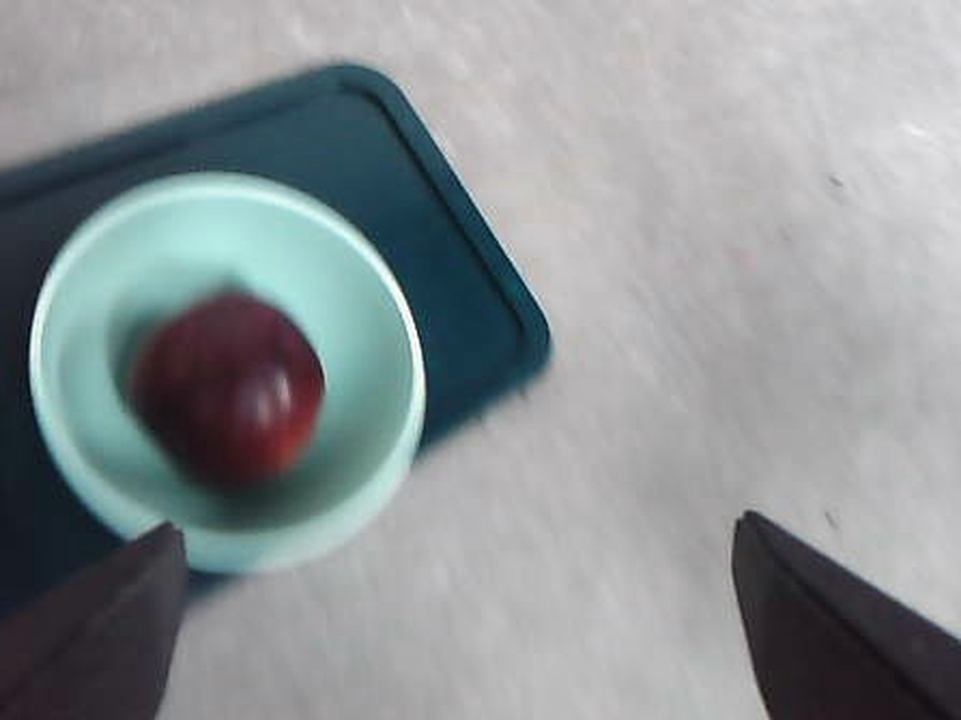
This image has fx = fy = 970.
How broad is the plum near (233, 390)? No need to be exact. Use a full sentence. For the plum near (233, 390), the width is 62mm.
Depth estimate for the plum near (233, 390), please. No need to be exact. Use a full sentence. The distance from the camera to the plum near (233, 390) is 300mm.
